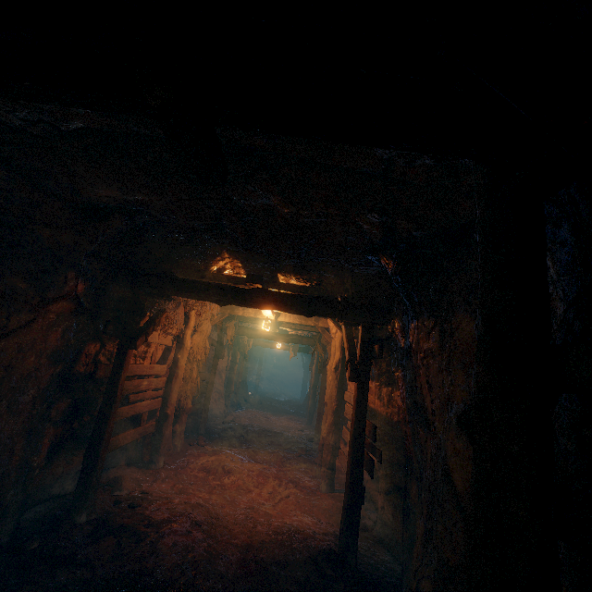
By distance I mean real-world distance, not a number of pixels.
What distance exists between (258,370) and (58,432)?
70.6 ft

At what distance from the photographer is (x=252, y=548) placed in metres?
4.51

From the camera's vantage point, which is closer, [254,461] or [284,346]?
[254,461]

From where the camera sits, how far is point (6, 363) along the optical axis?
3.44 metres

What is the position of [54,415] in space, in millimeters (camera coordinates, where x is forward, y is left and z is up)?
(4625, 3779, -1872)

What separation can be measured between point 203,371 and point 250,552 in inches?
263

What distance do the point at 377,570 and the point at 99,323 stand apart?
5923 mm

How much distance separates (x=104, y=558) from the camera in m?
3.89

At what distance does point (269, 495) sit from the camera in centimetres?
657

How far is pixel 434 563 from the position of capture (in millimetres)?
2689

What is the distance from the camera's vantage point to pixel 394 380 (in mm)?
5254

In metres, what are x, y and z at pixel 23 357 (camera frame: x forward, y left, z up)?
(3.68, 3.39, -0.77)

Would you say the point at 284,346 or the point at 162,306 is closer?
the point at 162,306

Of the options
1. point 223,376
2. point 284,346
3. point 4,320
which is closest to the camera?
point 4,320

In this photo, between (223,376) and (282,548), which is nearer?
(282,548)

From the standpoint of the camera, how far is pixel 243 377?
2067cm

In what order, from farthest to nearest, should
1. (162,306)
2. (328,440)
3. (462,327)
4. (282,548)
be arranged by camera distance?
(328,440) → (162,306) → (282,548) → (462,327)

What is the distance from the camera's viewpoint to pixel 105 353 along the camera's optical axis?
5367 mm

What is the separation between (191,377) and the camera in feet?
28.0

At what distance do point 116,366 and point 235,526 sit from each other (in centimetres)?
341

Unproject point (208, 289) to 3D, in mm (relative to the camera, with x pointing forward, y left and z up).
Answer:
(5023, 1483, 118)

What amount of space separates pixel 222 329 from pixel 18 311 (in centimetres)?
733

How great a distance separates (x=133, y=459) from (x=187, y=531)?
3.41 m
